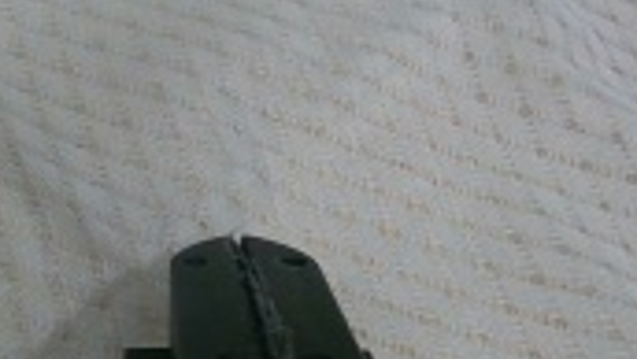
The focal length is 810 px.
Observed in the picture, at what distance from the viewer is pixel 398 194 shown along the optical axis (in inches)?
5.12

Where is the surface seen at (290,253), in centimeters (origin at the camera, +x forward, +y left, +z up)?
(10.9, 0.4, -1.0)

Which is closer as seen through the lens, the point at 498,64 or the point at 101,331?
the point at 101,331

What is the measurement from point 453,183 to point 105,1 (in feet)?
0.210

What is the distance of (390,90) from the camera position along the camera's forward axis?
141 mm

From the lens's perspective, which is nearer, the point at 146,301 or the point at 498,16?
the point at 146,301

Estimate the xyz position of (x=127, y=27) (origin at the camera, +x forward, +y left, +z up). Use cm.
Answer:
(13.2, 3.2, 2.5)

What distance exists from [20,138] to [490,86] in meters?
0.080

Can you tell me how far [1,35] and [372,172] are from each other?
0.063 m

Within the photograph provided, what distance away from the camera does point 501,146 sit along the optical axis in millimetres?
141

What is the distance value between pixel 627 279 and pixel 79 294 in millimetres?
85

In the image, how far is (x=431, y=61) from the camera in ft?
0.480

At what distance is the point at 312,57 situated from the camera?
0.140 m

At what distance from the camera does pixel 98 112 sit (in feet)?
0.404

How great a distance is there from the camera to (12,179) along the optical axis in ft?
0.377

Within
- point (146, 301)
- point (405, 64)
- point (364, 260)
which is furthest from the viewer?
point (405, 64)

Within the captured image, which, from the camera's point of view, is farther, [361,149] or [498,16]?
[498,16]

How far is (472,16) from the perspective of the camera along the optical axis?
0.155 metres

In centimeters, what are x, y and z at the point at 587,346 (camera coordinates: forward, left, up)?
(12.7, -3.9, -2.5)

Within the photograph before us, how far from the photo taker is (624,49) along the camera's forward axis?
0.161 metres

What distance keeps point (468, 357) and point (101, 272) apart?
0.055m

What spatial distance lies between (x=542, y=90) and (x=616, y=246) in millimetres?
30

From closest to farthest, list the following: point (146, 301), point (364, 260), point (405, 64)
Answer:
point (146, 301) < point (364, 260) < point (405, 64)
